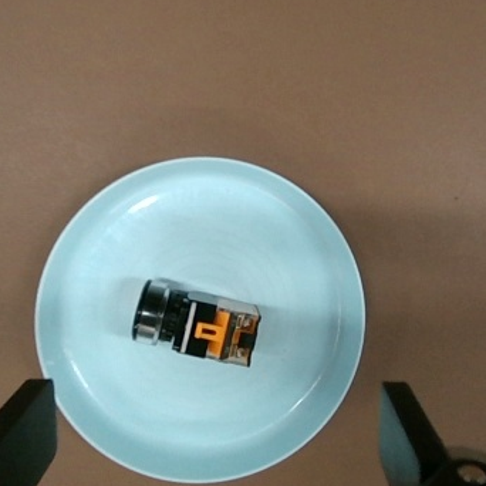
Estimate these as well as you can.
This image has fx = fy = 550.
Along the line the hand is pointing, how far ahead of the fingertips does the light blue plate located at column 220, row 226 lie, in mm? No need to be exact. Leave out the unit.
164
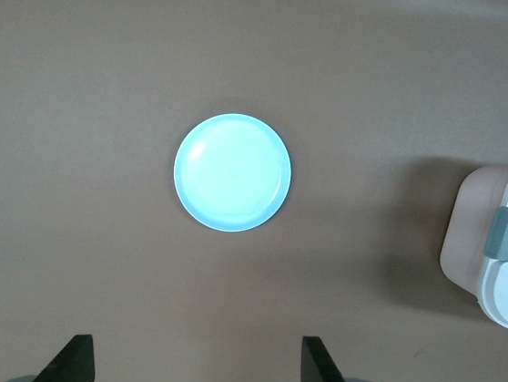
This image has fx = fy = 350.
Along the line the hand is pointing, how far ahead of the fingertips does the light blue plate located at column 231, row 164 lie, in mm? No need to be exact. Leave out the unit.
421
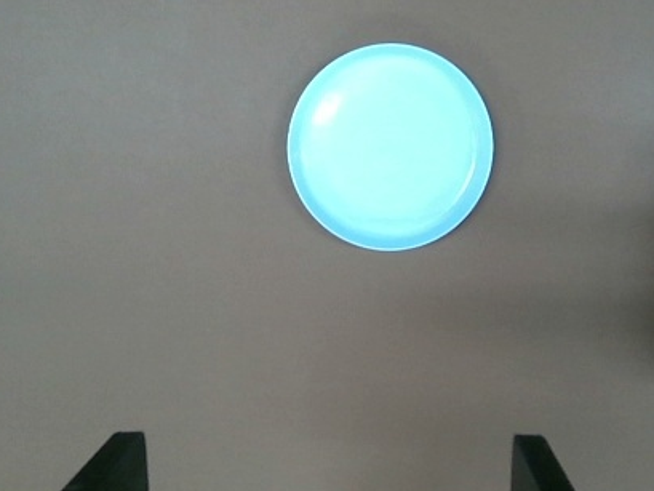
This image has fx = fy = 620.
Along the line the hand is pointing, how far ahead of the fingertips does the light blue plate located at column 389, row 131 lie, in mm? No need to be exact. Leave out the unit.
421
